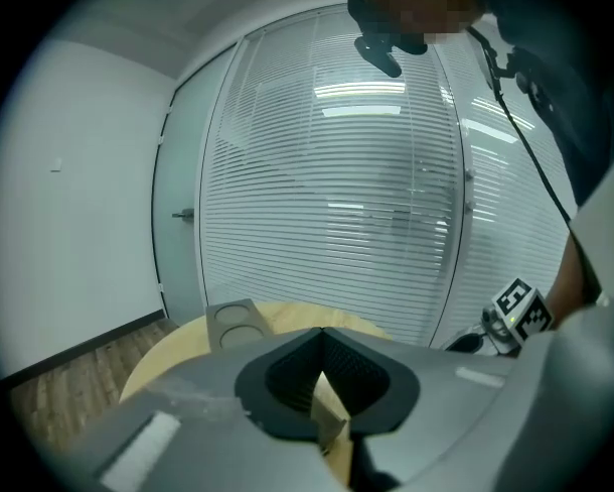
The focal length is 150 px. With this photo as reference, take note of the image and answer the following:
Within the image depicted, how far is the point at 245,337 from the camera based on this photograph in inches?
9.91

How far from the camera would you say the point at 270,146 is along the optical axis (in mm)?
532

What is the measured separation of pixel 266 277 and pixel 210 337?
0.364 meters

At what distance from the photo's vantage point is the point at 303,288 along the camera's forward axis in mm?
545

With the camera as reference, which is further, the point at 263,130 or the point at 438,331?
the point at 263,130

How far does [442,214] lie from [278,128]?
654mm

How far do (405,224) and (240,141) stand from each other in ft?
2.421

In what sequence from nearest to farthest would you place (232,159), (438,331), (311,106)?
1. (438,331)
2. (311,106)
3. (232,159)

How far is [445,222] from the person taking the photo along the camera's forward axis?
0.354 meters

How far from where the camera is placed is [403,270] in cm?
41.8

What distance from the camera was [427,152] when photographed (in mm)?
346

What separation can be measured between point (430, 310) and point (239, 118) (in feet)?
3.648

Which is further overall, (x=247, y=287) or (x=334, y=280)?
(x=247, y=287)

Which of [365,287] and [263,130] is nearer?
[365,287]

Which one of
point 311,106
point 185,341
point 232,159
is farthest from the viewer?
point 232,159

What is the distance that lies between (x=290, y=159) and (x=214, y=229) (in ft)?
1.563

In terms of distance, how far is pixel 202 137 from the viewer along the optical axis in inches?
24.64

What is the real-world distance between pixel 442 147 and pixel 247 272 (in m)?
0.855

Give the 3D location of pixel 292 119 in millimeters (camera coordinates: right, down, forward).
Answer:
(-61, -485, 488)

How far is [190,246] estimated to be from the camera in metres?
0.791

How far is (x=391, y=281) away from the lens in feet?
1.425

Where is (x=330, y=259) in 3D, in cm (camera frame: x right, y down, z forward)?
(7.8, 4.5, 49.8)

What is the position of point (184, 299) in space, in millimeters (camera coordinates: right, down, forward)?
(-919, 397, 939)
